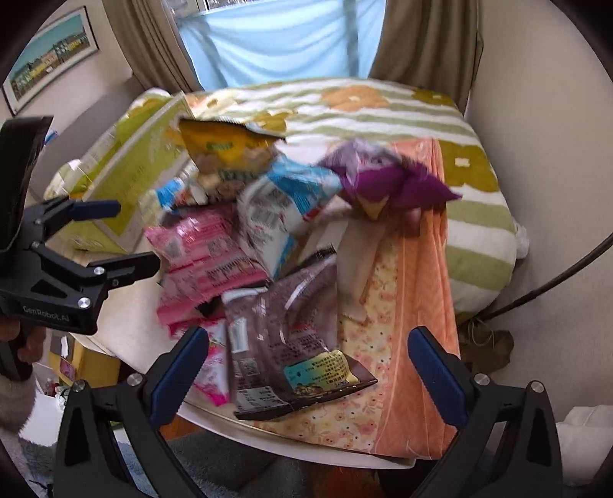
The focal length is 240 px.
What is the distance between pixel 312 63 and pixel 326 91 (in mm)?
497

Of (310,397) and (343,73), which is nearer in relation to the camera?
(310,397)

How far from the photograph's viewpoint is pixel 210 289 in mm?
201

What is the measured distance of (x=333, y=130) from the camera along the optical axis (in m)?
0.66

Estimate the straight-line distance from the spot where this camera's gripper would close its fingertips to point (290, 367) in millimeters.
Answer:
33

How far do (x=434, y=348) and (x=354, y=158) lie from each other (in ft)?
0.51

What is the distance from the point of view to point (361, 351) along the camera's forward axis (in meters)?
0.20

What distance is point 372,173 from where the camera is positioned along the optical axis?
0.17m

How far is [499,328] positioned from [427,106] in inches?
34.53

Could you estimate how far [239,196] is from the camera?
0.717 ft

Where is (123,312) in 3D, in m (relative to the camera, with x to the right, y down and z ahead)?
(-0.251, 0.070, 0.244)

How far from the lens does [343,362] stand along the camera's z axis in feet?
0.47

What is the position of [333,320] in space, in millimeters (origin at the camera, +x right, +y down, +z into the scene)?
(21, 48, 184)

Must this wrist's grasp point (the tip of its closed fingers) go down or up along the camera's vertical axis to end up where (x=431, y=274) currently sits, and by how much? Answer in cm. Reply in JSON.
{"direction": "up", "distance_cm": 2.6}

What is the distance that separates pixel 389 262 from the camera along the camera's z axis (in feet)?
0.77

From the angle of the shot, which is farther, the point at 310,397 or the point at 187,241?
the point at 187,241

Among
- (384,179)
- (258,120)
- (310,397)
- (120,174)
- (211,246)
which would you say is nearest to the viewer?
(310,397)

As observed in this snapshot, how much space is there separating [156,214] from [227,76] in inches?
60.32

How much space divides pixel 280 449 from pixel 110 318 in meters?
0.29

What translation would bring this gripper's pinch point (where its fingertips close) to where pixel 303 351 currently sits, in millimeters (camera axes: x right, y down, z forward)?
(-3, 20, 11)

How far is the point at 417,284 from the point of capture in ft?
0.63

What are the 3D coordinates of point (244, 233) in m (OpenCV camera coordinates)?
(-0.063, -0.028, 0.234)

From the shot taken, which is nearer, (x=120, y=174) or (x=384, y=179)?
(x=384, y=179)

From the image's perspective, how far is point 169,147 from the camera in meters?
0.32

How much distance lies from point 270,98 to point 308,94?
17.6cm

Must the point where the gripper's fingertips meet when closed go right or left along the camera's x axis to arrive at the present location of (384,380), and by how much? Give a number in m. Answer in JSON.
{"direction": "right", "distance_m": 0.067}

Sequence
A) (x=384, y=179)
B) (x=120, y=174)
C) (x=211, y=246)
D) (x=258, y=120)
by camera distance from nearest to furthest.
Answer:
(x=384, y=179) < (x=211, y=246) < (x=120, y=174) < (x=258, y=120)
